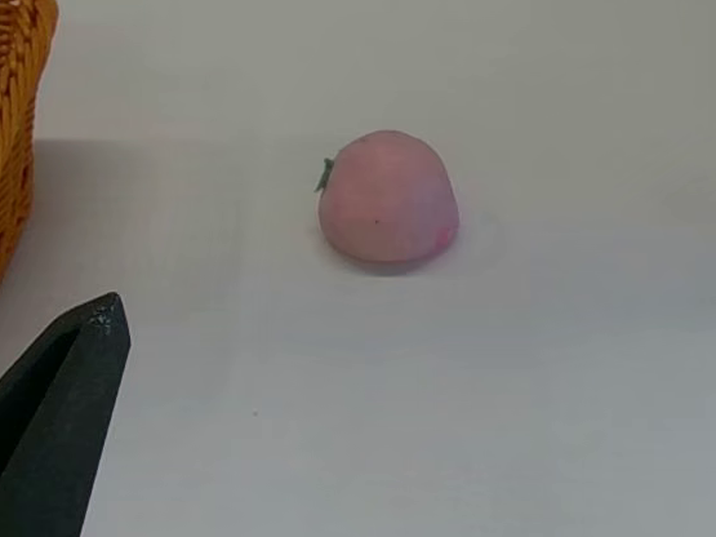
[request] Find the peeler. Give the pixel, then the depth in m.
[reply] I don't see any peeler in this image.
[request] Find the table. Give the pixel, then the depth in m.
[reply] (443, 464), 0.33 metres
